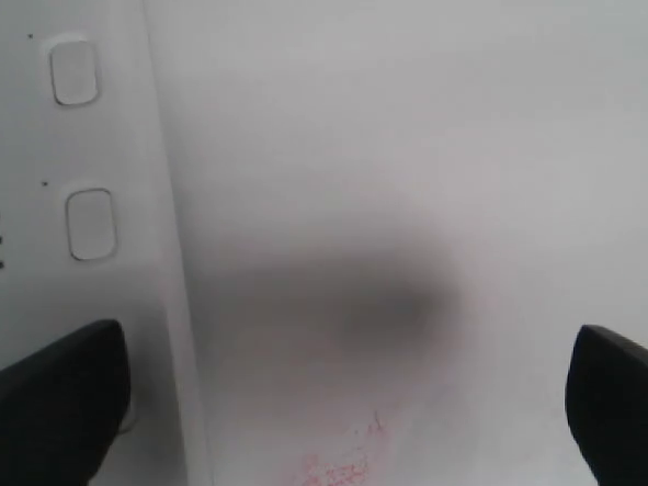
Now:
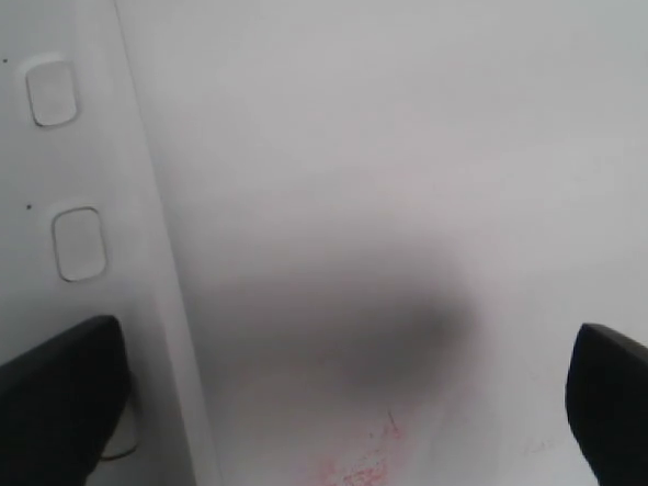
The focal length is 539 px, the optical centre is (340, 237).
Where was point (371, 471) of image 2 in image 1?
[352, 467]
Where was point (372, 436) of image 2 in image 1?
[356, 434]
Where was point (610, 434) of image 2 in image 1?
on the gripper
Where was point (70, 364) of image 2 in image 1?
on the gripper
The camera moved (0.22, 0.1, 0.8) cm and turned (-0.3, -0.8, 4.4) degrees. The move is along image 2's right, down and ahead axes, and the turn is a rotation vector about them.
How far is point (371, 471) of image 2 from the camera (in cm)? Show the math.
In image 1: (352, 467)
Lens distortion: small
Corrected for the turn = (352, 467) rotated by (0.3, 0.8, -4.4) degrees = (377, 462)
Disparity in y = 462 − 471 = -9 px, too small to triangulate
Estimated depth ≈ 13.9 cm
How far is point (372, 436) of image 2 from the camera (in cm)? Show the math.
In image 1: (356, 434)
Lens distortion: small
Corrected for the turn = (356, 434) rotated by (0.3, 0.8, -4.4) degrees = (378, 429)
Disparity in y = 429 − 436 = -7 px, too small to triangulate
Estimated depth ≈ 14.0 cm
